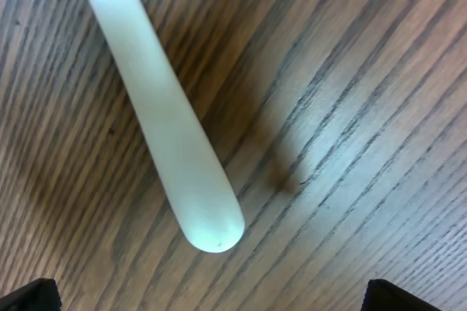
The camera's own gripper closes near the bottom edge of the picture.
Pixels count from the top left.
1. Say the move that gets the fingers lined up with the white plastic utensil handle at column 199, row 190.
0.002m left; 0.025m up
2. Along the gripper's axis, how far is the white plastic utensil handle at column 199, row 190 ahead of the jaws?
0.021m
